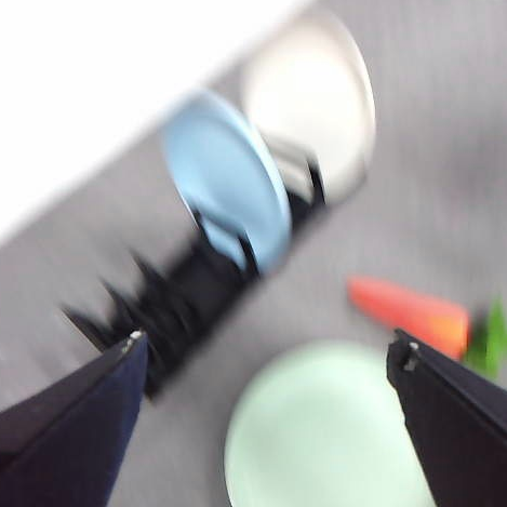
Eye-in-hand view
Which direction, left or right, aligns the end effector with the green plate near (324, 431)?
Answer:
right
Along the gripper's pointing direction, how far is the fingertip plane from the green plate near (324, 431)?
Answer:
10.6 in
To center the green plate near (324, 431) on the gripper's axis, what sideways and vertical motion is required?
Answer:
right by 2.1 in / down by 10.3 in
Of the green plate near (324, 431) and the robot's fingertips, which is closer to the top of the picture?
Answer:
the robot's fingertips
